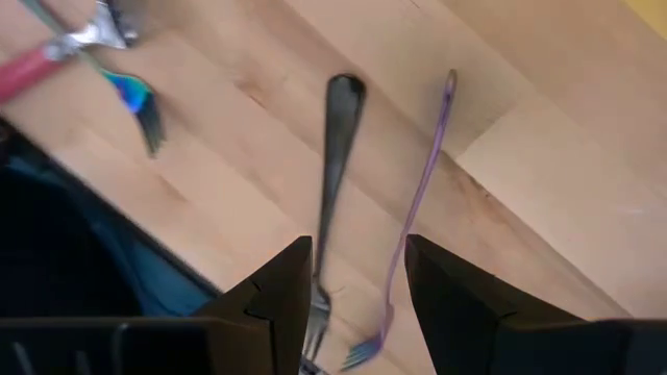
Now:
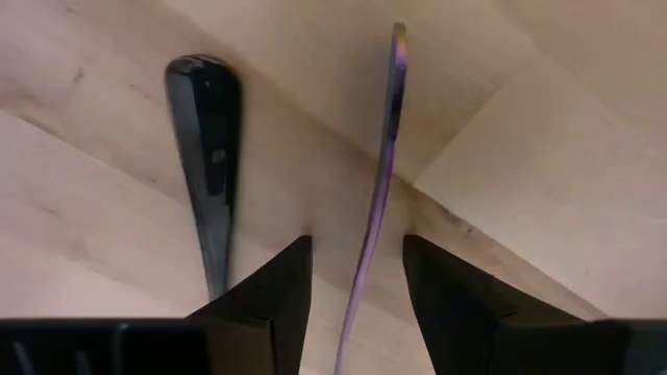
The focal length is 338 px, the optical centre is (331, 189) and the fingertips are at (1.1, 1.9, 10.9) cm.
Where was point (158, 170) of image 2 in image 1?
[311, 134]
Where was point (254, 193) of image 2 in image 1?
[360, 153]
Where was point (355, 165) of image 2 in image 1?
[420, 143]
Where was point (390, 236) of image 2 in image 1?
[435, 191]
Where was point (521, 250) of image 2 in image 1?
[521, 215]
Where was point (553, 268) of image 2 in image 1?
[551, 236]
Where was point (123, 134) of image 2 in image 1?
[297, 112]
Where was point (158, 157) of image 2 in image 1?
[313, 127]
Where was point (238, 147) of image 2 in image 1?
[356, 127]
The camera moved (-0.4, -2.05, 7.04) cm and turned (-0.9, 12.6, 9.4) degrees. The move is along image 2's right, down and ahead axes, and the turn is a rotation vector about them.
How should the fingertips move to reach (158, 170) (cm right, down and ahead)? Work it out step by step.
Match in image 1: (311, 134)
Lens distortion: small
Corrected for the turn = (311, 134) rotated by (0.9, -12.6, -9.4) degrees = (225, 137)
Parallax in x = 225 − 158 = 67 px
Pixels from centre = 225 − 331 = -106 px
Depth = (focal length × move right − pixels from centre × move ahead) ÷ parallax = (338 × (-0.4) − (-106) × 7.04) ÷ 67 = (-135.2 − (-746.24)) ÷ 67 = 611.04 ÷ 67 = 9.1 cm
Right of the camera = (x − centre x) × depth ÷ focal length = (158 − 331) × 9.1 ÷ 338 = -4.7 cm
Down from the camera = (y − centre y) × depth ÷ focal length = (170 − 189) × 9.1 ÷ 338 = -0.5 cm
Offset = (right, down, depth) − fingertips = (-4.7, -0.5, 9.1) − (1.1, 1.9, 10.9) = (-5.8, -2.4, -1.8) cm
Would closing now pinch that exact spot? no
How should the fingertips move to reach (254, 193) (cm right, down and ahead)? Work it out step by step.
Match in image 1: (360, 153)
Lens distortion: small
Corrected for the turn = (360, 153) rotated by (0.9, -12.6, -9.4) degrees = (279, 149)
Parallax in y = 149 − 193 = -44 px
Pixels from centre = 149 − 189 = -40 px
Depth = (focal length × move down − pixels from centre × move ahead) ÷ parallax = (338 × (-2.05) − (-40) × 7.04) ÷ (-44) = (-692.9 − (-281.6)) ÷ (-44) = -411.3 ÷ (-44) = 9.3 cm
Right of the camera = (x − centre x) × depth ÷ focal length = (254 − 331) × 9.3 ÷ 338 = -2.1 cm
Down from the camera = (y − centre y) × depth ÷ focal length = (193 − 189) × 9.3 ÷ 338 = 0.1 cm
Offset = (right, down, depth) − fingertips = (-2.1, 0.1, 9.3) − (1.1, 1.9, 10.9) = (-3.2, -1.8, -1.6) cm
Would closing now pinch that exact spot? no
